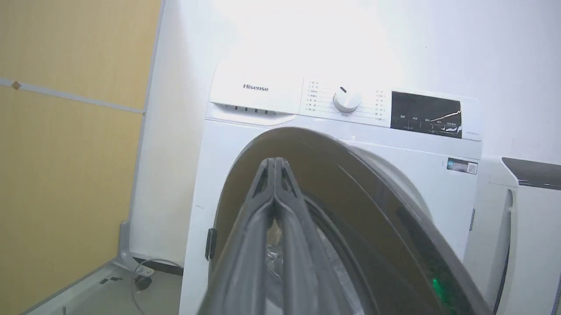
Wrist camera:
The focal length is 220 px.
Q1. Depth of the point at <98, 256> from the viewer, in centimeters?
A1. I'd say 87.9 cm.

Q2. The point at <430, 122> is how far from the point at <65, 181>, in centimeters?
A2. Straight line: 109.6 cm.

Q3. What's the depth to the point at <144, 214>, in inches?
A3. Approximately 41.1 in.

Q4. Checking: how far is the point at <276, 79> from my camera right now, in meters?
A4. Its depth is about 0.478 m.

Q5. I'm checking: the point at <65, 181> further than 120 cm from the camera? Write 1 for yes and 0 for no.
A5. 0

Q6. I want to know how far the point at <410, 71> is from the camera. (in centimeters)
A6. Approximately 97.5 cm.

